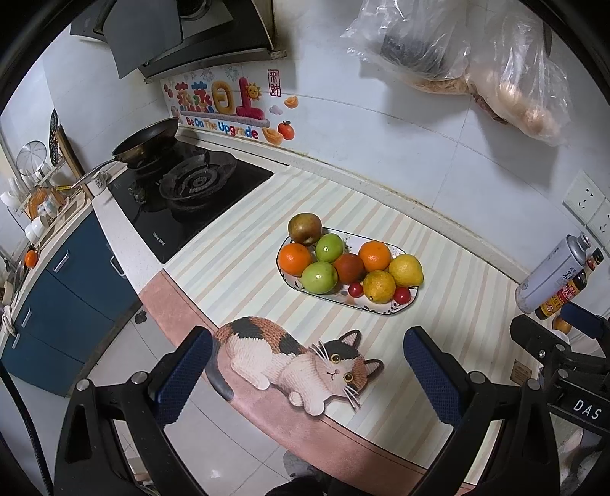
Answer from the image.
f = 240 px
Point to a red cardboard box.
I don't see the red cardboard box anywhere in the frame.
Point to the black gas stove.
x=190, y=190
Between the point at x=305, y=387 and the point at x=362, y=376, how far is it? No need to be exact.
Approximately 4 in.
